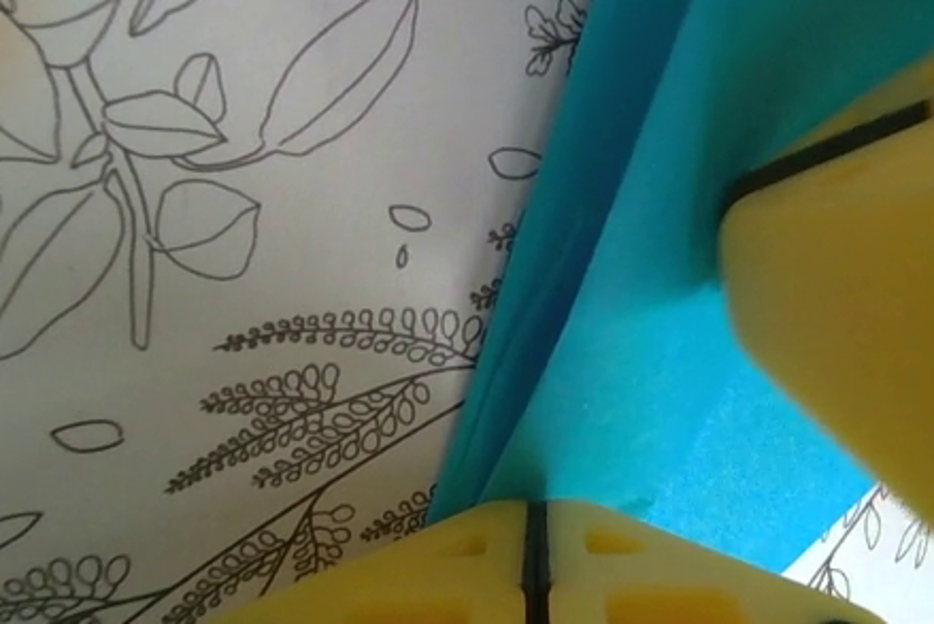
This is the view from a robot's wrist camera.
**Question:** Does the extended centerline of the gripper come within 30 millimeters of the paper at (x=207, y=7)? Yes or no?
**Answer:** no

